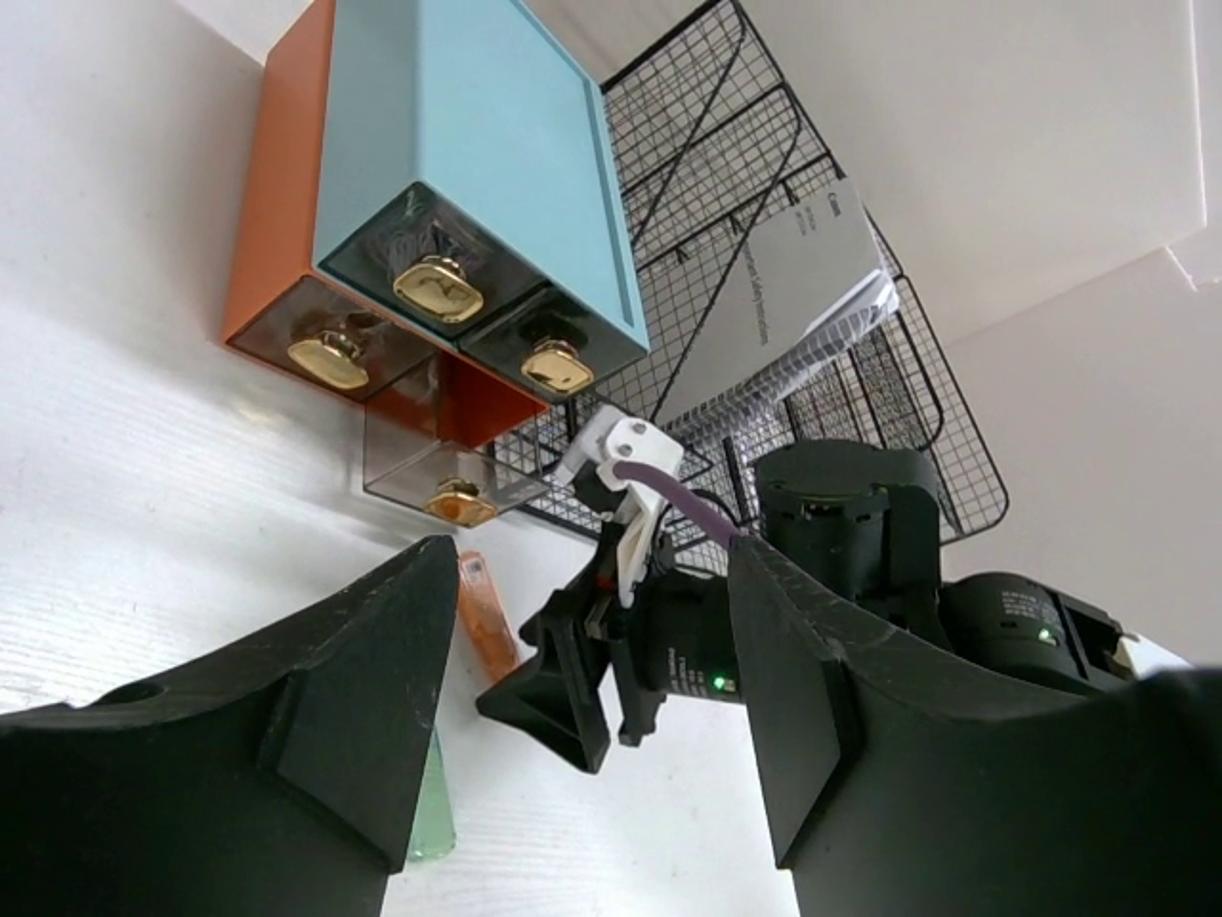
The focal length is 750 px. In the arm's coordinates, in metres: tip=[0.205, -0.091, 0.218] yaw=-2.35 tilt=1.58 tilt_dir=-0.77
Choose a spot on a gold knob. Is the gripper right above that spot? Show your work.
Gold knob: at (434, 285)
Where the gripper would land: (94, 774)
Error right in the picture ≈ 0.013 m
Error up in the picture ≈ 0.187 m
Picture right, in the arm's axes = (cos(yaw), sin(yaw)) = (cos(-2.35), sin(-2.35)) = (-0.703, -0.711)
Picture up, in the arm's axes = (-sin(yaw), cos(yaw)) = (0.711, -0.703)
Move = error right × picture right + error up × picture up = 0.013 × (-0.703, -0.711) + 0.187 × (0.711, -0.703) = (0.124, -0.141) m
Goal = tip + move = (0.205, -0.091) + (0.124, -0.141) = (0.329, -0.232) m
Length of the move = √(0.124² + (-0.141)²) = 0.188 m
Lined up (within 0.02 m)? 0.188 ≥ 0.02, so no
